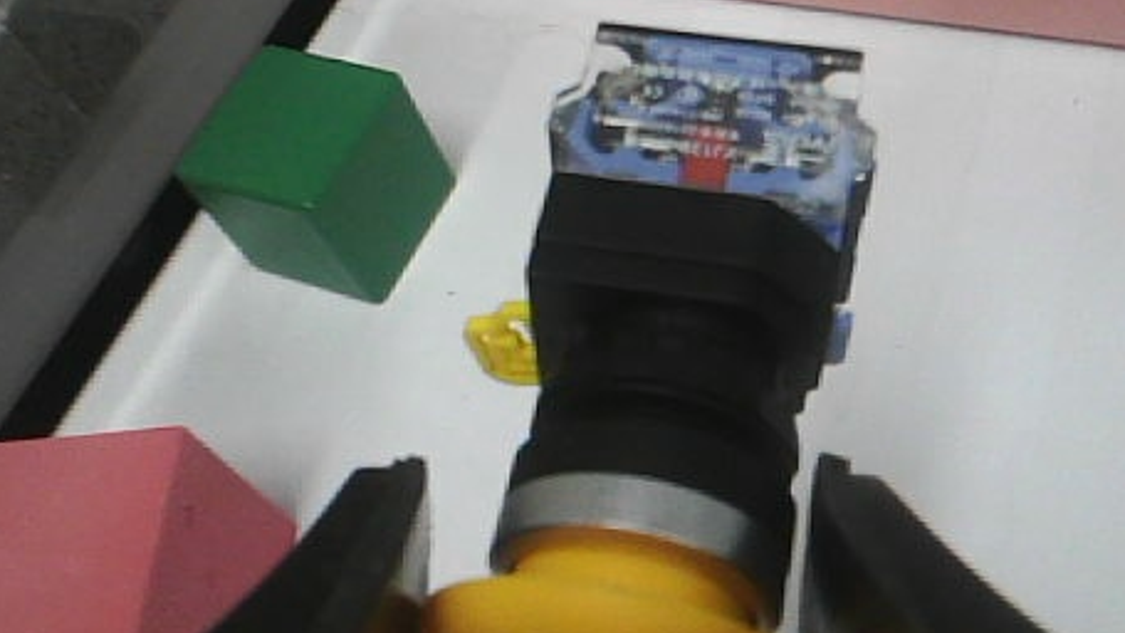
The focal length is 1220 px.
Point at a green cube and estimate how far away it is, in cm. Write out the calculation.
Position in the image: (317, 169)
Edges: (217, 104), (425, 229)
Span in pixels = √((425 − 217)² + (229 − 104)²) = 243 px
Actual span ≈ 6.3 cm
Distance from the camera = focal length × actual span / span in pixels = 1220 × 6.3 / 243 = 31.6 cm
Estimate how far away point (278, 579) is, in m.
0.093
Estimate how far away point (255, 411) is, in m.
0.324
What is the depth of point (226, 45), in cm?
36.6
